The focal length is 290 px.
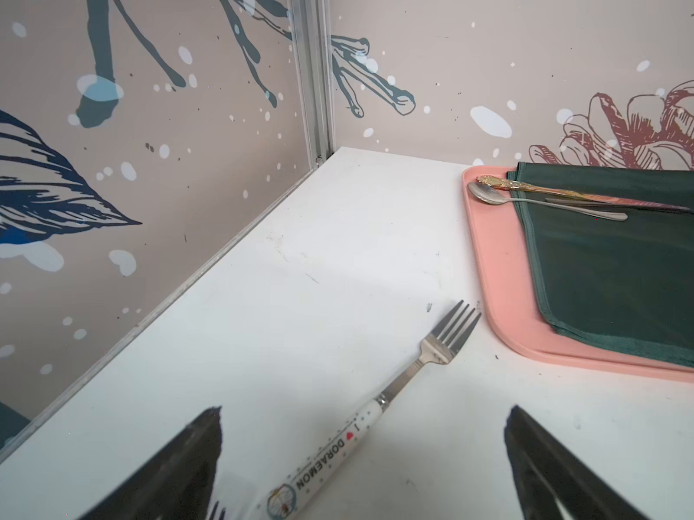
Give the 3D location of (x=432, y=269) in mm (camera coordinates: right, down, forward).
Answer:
(79, 8, 265)

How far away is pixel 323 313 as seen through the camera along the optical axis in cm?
23.8

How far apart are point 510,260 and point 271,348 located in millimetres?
221

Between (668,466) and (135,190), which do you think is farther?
(135,190)

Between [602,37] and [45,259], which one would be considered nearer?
[45,259]

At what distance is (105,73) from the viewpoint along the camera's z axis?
9.75 inches

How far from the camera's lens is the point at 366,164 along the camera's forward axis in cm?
43.8

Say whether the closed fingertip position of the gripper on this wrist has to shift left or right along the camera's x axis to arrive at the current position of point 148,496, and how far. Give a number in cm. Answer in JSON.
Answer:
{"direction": "left", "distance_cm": 4.9}

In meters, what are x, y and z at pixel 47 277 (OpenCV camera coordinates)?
(-0.231, 0.012, 0.240)

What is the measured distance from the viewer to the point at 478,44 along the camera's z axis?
0.362 meters

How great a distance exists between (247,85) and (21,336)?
1.037 ft

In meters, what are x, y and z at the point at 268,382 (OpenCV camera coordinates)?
(-0.051, 0.077, 0.200)

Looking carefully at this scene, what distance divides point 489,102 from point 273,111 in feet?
0.989

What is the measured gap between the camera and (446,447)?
0.163m

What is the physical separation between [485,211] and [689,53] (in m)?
0.263

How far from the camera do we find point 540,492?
7.8 cm

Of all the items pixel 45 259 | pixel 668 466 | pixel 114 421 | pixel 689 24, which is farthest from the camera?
pixel 689 24

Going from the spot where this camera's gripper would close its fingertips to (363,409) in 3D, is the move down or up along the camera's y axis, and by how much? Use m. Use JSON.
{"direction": "down", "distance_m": 0.033}

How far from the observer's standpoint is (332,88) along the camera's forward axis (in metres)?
0.465

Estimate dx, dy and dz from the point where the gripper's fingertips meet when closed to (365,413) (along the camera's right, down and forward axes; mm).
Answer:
(5, 34, 74)

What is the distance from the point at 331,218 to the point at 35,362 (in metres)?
0.270

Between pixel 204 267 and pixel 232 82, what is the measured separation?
206 mm

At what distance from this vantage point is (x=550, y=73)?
345 mm

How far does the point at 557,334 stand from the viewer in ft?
0.664

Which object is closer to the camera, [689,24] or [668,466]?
[668,466]

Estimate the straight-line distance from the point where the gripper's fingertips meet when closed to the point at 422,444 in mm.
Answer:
93

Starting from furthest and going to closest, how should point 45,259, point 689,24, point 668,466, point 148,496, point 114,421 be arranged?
point 689,24 → point 45,259 → point 114,421 → point 668,466 → point 148,496
